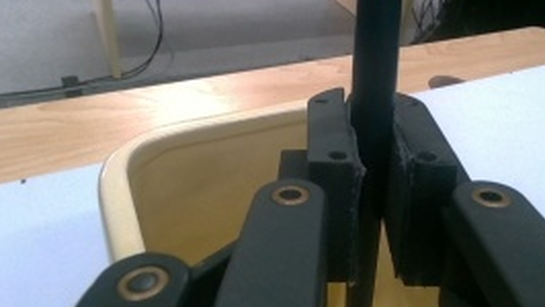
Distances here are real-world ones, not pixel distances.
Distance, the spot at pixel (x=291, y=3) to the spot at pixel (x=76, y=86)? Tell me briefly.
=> That's roughly 107 cm.
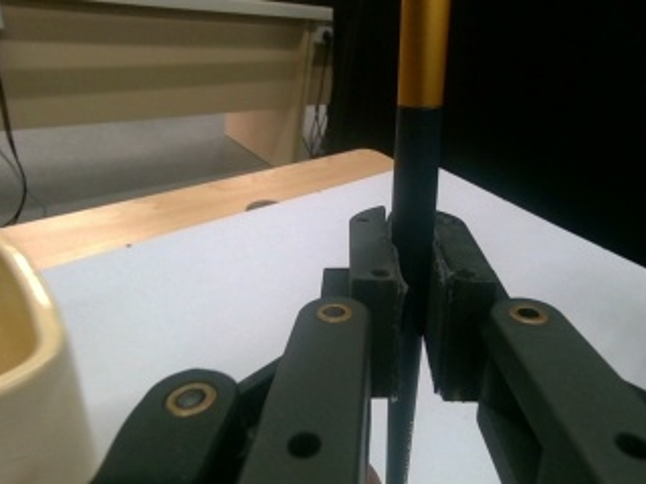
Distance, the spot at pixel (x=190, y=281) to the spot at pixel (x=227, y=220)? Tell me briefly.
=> That's roughly 9 cm.
